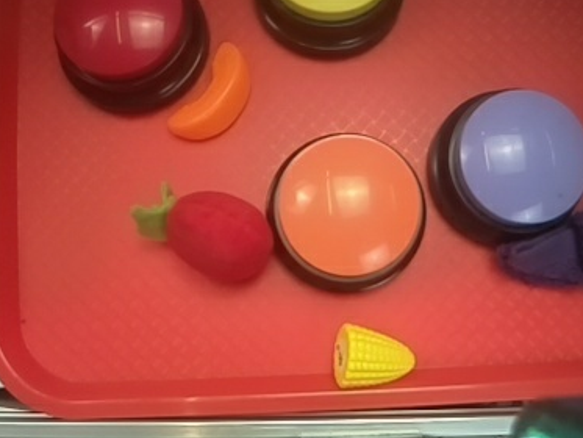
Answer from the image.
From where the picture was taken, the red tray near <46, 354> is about 0.287m away.
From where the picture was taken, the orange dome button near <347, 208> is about 0.257m away.
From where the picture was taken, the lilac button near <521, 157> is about 0.255m away.
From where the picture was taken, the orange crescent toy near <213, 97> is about 0.273m away.
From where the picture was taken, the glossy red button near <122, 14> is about 0.256m away.
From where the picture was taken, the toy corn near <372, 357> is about 0.266m away.
